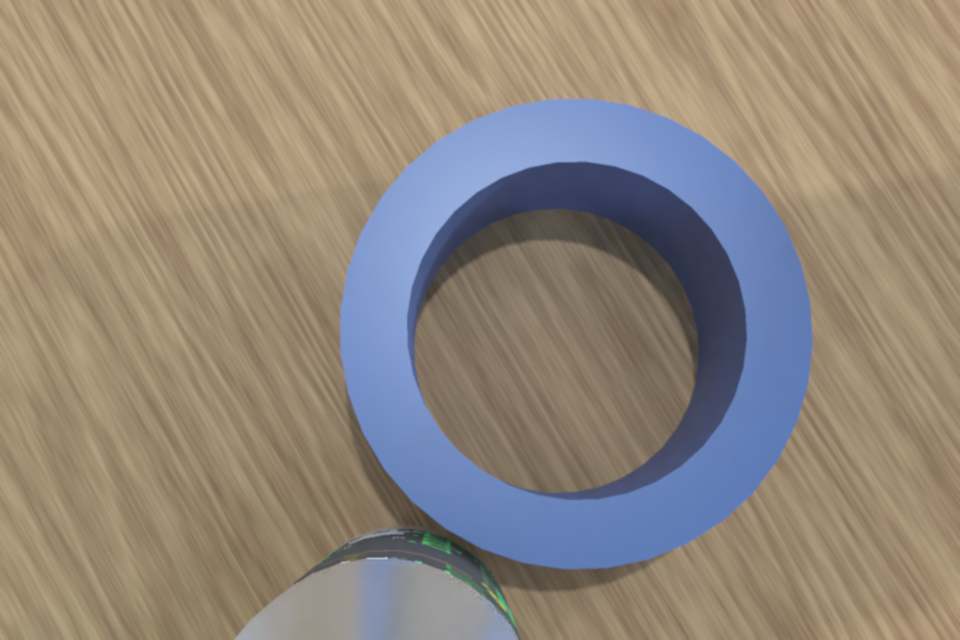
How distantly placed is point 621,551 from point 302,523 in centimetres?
9.0

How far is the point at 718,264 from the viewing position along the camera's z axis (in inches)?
10.03

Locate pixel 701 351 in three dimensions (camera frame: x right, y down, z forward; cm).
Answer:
(5.8, 0.8, 28.7)

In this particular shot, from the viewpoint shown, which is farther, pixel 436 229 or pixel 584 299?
pixel 584 299

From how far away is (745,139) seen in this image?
11.75 inches

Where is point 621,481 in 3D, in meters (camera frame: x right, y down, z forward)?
(0.036, 0.041, 0.275)

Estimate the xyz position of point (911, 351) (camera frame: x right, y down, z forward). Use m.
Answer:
(0.116, 0.008, 0.292)

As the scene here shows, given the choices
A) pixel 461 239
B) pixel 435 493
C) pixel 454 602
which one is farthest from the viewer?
pixel 461 239

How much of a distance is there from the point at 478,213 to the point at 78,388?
115mm

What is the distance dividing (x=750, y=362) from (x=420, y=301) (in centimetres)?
8.7

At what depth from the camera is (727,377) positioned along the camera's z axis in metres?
0.255

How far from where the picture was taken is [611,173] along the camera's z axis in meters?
0.253

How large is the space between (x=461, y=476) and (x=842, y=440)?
0.113m

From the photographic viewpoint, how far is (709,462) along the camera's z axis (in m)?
0.239

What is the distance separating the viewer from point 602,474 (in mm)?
286

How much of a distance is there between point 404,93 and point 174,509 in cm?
12.6

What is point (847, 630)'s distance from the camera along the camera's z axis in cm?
28.3

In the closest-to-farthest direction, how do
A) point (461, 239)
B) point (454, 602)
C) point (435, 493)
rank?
1. point (454, 602)
2. point (435, 493)
3. point (461, 239)

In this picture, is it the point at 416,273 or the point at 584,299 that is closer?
the point at 416,273

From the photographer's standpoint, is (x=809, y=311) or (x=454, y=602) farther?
(x=809, y=311)

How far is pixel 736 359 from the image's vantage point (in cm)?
25.0

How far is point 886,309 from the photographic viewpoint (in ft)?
0.963

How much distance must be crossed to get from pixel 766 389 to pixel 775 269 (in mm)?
27
